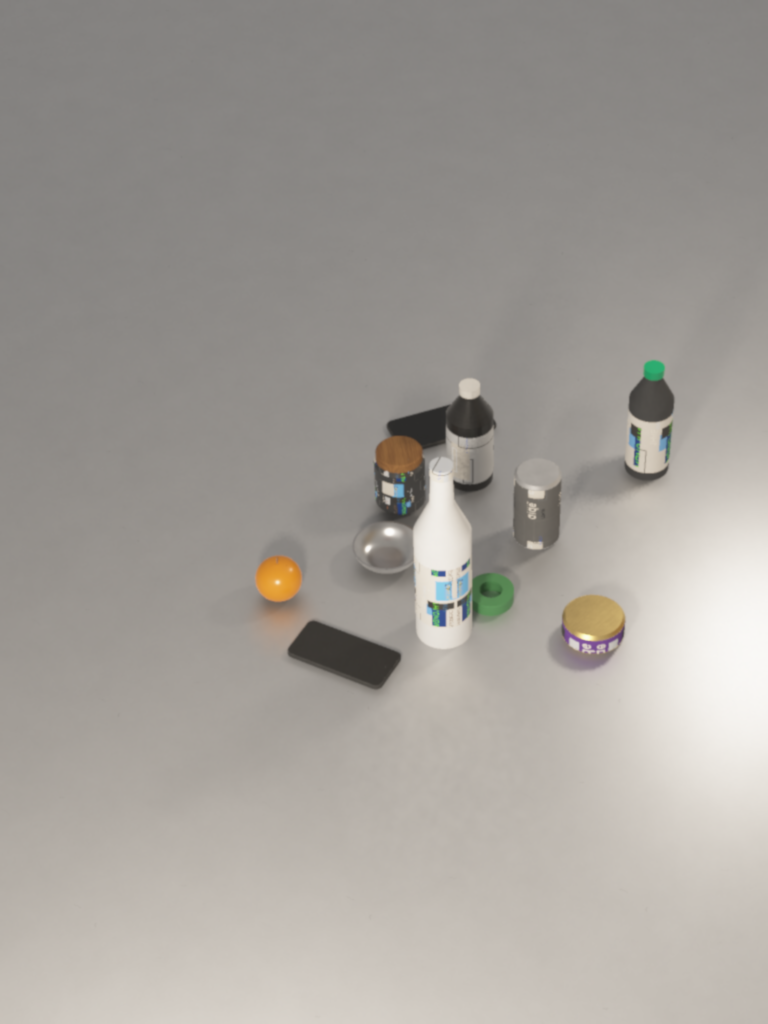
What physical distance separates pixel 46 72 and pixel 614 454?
150.3cm

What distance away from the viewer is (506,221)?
340.7 centimetres

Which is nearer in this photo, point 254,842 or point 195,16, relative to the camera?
point 254,842

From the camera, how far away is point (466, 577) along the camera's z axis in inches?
103.17

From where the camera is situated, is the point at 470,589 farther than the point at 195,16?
No

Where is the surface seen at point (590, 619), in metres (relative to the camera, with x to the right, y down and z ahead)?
(0.278, 0.145, 2.676)

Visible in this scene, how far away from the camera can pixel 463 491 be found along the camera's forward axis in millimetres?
2919

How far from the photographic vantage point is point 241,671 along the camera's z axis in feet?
8.78

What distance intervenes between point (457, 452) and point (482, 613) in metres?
0.27

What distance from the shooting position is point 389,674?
2655 millimetres

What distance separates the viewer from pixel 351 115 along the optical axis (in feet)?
12.03

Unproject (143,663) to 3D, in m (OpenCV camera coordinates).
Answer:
(-0.325, 0.205, 2.692)

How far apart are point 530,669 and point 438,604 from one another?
15.4 centimetres

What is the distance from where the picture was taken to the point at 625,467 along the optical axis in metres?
2.94

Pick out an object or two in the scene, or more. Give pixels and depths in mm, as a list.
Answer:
- bottle [649, 425]: 2849 mm

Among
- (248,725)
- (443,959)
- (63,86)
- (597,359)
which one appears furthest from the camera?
(63,86)

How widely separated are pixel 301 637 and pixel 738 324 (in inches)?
37.54

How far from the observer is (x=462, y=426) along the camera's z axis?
9.303 feet
